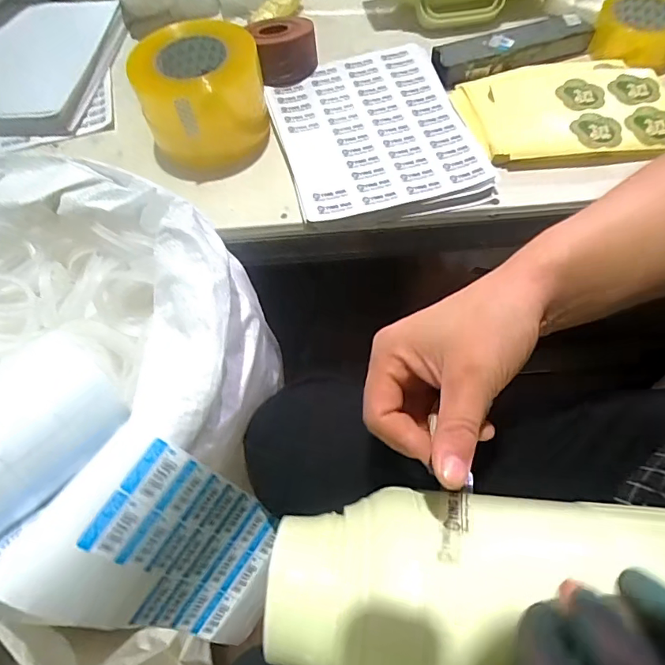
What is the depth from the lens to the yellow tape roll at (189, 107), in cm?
55.8
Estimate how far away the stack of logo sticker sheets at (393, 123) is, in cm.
56.2
